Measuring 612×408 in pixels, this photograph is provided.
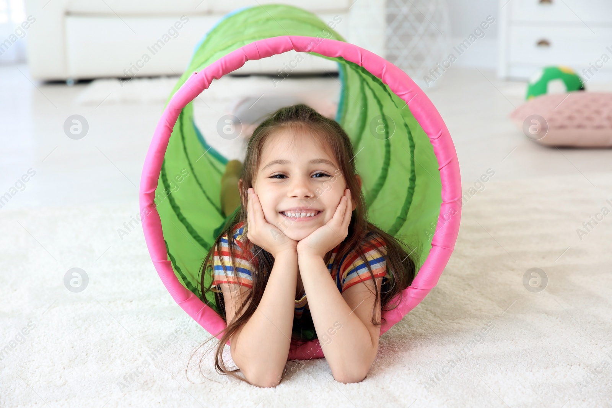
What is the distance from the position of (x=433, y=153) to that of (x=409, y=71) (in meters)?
3.16

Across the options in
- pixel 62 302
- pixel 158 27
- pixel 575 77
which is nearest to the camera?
pixel 62 302

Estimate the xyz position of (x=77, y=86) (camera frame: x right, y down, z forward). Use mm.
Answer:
(-1558, -800, 3711)

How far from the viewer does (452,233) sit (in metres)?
0.88

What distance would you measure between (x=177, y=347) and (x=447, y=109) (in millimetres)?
2375

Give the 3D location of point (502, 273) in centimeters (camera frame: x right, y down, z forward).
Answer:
(45, 16, 125)

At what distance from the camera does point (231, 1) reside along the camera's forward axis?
12.0ft

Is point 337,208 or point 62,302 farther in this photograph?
point 62,302

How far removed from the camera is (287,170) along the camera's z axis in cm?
94

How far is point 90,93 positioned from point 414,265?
9.13ft

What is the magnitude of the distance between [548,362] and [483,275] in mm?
339

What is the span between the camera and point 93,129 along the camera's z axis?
261cm

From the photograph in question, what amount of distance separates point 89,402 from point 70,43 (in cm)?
328

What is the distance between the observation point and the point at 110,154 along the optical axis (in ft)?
7.25

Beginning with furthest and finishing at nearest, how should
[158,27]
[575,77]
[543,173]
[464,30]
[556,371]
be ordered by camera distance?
[464,30], [158,27], [575,77], [543,173], [556,371]

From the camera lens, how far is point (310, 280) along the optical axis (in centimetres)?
86

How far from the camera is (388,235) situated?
1.05m

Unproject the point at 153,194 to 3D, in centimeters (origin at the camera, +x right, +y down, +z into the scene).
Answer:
(-25, -2, 89)

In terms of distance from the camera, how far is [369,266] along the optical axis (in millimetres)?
932

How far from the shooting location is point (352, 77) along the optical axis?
1.73 metres

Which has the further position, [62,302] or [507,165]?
[507,165]

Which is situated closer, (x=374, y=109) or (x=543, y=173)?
(x=374, y=109)

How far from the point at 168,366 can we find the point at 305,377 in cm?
24
